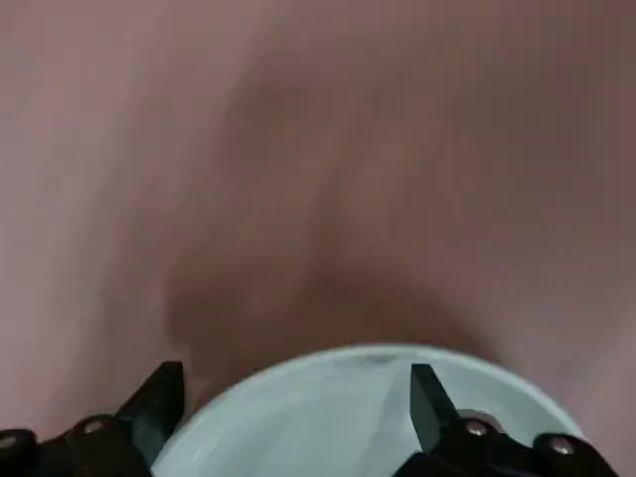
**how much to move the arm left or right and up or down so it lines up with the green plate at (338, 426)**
Shift 1.6 cm to the right and 2.4 cm down.

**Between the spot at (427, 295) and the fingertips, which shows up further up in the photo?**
The spot at (427, 295) is further up in the photo.

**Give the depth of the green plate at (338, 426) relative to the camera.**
I'd say 15.7 cm.

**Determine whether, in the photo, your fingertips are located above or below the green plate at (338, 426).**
The fingertips appear above the green plate at (338, 426) in the photo.

